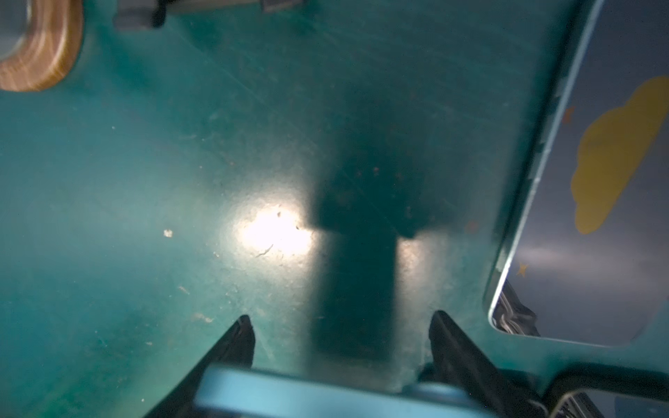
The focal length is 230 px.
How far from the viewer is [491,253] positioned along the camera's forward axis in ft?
0.39

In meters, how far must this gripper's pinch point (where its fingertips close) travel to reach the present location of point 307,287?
0.05

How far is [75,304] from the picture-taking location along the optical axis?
174mm

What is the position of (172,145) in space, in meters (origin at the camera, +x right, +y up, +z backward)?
(-0.084, 0.022, -0.120)

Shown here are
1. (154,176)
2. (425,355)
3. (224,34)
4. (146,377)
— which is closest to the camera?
(224,34)

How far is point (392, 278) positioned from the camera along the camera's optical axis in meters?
0.13

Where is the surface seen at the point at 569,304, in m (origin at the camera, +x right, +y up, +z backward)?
(0.118, -0.054, -0.119)

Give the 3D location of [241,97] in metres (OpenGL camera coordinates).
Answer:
(-0.043, 0.041, -0.107)

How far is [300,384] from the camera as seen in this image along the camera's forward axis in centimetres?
5.2

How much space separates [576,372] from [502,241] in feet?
0.33

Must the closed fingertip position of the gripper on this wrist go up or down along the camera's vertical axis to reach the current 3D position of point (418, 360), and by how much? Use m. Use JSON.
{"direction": "down", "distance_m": 0.050}

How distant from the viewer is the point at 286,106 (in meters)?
0.11

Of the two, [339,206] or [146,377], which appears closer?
[339,206]

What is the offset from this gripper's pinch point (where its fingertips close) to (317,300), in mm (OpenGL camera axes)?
(-10, -11, -49)

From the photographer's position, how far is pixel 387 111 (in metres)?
0.10

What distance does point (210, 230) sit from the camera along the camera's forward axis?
0.14 m

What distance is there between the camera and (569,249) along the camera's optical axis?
108mm

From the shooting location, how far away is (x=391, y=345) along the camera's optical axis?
14.8 cm

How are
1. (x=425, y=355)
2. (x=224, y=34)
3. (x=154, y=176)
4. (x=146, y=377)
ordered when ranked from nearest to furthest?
(x=224, y=34)
(x=154, y=176)
(x=425, y=355)
(x=146, y=377)

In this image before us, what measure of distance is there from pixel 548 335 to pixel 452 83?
137mm

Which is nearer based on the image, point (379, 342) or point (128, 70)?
point (128, 70)

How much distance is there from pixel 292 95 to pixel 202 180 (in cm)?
6.5

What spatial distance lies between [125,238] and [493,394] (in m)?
0.19

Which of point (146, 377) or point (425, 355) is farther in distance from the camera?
point (146, 377)

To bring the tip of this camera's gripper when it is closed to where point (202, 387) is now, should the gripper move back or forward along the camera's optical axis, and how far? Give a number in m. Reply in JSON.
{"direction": "back", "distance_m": 0.040}

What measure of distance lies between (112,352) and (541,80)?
0.32 meters

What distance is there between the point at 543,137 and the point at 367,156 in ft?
0.23
